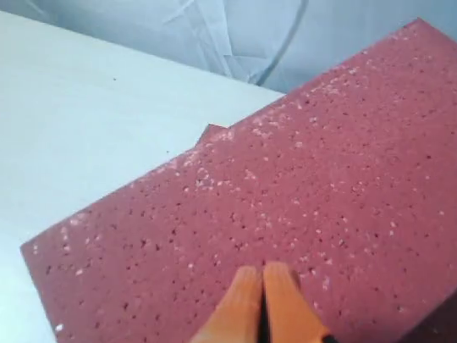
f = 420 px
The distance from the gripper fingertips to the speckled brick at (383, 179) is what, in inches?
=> The fingertips are 3.3 in from the speckled brick at (383, 179).
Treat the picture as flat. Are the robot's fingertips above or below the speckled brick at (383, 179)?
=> In the picture, the robot's fingertips are below the speckled brick at (383, 179).
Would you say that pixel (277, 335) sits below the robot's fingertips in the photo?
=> Yes.
